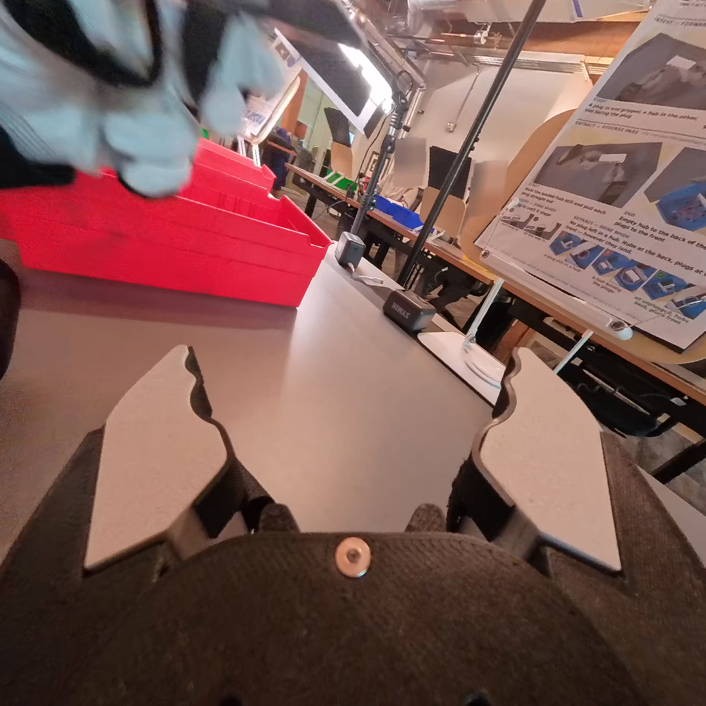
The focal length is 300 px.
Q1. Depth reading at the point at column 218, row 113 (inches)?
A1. Approx. 6.2in

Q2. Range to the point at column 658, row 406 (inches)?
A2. Approx. 47.8in

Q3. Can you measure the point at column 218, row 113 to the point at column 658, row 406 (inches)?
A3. Approx. 68.0in

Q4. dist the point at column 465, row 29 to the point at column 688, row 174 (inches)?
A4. Approx. 198.3in

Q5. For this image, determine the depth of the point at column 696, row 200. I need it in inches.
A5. Approx. 12.6in

